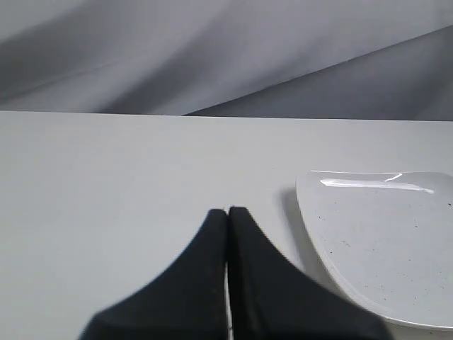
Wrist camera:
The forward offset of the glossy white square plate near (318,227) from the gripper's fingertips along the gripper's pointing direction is 248 millimeters.
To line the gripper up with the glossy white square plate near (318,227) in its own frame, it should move 106 millimeters to the right and 149 millimeters down.
